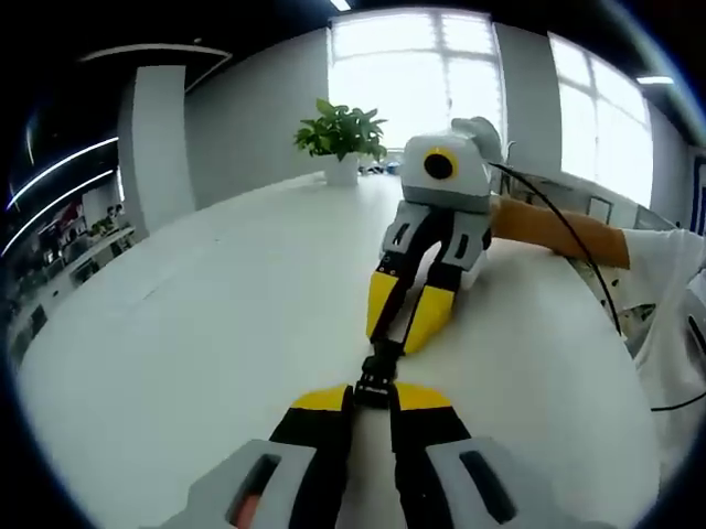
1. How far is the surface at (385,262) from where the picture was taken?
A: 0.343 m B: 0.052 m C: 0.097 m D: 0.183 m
D
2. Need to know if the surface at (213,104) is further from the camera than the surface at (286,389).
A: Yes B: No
A
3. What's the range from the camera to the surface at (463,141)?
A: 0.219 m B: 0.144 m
B
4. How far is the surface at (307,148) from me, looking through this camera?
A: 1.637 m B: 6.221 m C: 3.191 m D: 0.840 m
D
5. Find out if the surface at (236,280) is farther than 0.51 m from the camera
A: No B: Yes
A
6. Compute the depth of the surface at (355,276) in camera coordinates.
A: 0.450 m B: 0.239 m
B
